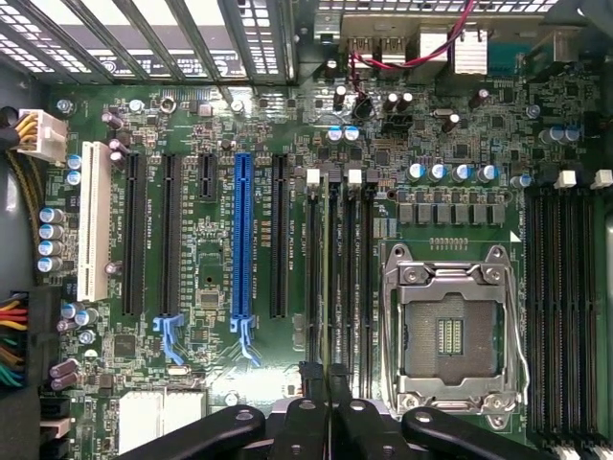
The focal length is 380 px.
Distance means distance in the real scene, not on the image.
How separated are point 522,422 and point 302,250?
158mm

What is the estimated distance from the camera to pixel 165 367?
21.1cm

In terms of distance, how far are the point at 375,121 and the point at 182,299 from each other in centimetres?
15.0

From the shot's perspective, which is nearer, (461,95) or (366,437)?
(366,437)

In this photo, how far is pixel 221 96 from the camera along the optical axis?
21.8 cm

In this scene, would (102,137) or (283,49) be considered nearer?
(283,49)

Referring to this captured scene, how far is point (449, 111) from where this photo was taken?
0.216 m

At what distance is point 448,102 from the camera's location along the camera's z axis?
8.59 inches

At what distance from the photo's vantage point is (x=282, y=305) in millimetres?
209

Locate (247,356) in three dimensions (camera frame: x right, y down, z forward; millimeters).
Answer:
(-30, 63, 194)

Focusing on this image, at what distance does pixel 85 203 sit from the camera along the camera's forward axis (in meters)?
0.201

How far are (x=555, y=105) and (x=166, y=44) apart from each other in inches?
8.54

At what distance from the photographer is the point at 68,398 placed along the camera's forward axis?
0.690 feet

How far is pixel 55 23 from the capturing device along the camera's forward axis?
0.162 m

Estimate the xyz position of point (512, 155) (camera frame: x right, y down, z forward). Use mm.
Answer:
(120, -45, 216)

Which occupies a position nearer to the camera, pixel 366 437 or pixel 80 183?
pixel 366 437

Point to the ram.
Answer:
[326,278]

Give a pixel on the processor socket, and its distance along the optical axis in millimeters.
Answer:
[451, 336], 210 millimeters

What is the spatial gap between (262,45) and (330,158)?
2.75 inches
